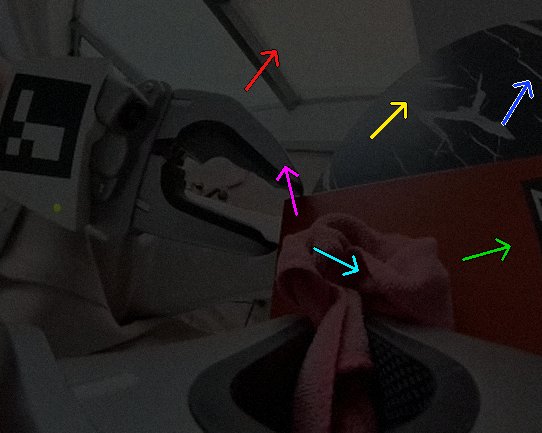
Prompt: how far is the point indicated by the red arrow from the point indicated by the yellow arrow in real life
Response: 124.7 cm

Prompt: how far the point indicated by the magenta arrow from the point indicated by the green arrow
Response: 14.5 cm

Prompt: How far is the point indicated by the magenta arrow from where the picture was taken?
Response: 15.3 cm

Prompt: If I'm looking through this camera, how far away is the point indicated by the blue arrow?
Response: 9.6 cm

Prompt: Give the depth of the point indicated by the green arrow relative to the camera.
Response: 6.8 cm

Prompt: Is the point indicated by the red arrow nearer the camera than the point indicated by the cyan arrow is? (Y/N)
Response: N

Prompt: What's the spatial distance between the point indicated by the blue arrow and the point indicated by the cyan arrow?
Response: 25.4 cm

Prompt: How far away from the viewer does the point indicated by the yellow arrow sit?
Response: 17.9 cm

